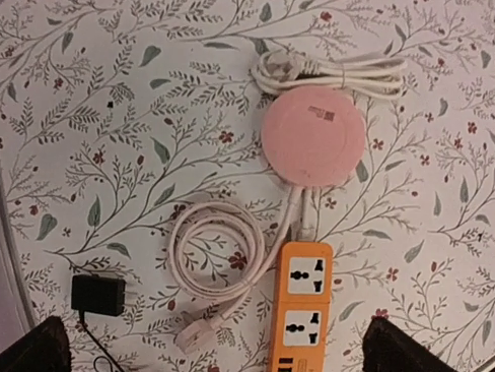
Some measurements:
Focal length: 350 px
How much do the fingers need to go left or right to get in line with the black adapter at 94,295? 11.7 cm left, roughly.
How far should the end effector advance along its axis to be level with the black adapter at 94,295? 16.0 cm in the pointing direction.
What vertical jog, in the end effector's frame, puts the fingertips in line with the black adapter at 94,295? It's 15.5 cm down in the gripper's frame.
